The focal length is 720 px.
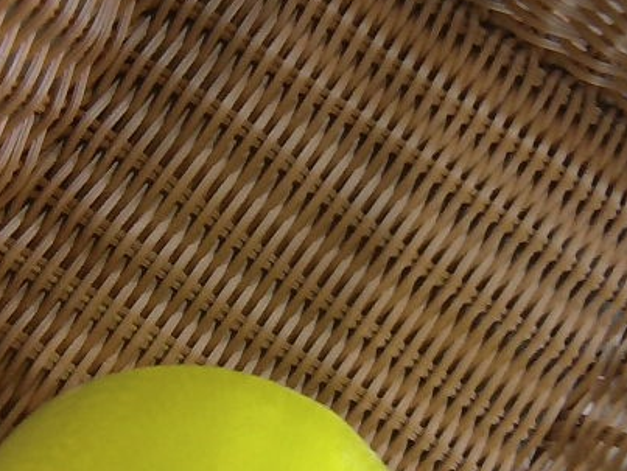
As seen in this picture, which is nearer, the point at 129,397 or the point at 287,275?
the point at 129,397

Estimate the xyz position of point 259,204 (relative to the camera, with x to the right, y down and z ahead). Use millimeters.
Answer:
(-16, -9, 211)

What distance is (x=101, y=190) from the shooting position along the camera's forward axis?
0.683 feet

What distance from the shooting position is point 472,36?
21.5 cm

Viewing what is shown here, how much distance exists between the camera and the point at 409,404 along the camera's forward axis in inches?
8.54

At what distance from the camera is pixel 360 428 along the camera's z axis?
0.704 feet

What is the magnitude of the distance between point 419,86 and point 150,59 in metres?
0.078

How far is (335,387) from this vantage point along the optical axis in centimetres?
21.3

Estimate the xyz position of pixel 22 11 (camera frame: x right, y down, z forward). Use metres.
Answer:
(-0.071, -0.055, 0.182)

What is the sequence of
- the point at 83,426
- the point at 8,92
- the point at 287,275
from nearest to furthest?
the point at 83,426 < the point at 8,92 < the point at 287,275

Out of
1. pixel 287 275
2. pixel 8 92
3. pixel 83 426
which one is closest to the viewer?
pixel 83 426

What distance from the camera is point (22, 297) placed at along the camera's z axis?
208 mm

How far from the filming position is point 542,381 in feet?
0.717

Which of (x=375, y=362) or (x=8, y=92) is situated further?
(x=375, y=362)

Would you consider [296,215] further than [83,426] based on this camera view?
Yes

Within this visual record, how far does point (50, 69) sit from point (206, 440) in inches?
4.86

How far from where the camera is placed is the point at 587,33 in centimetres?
20.1

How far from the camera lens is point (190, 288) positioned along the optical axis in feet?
0.690

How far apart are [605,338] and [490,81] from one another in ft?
0.283

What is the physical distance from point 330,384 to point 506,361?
0.178ft

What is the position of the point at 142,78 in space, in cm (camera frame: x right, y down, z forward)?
(-4.9, -4.5, 21.1)

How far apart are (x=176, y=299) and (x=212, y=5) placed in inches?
3.32

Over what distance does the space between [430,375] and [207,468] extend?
0.120m
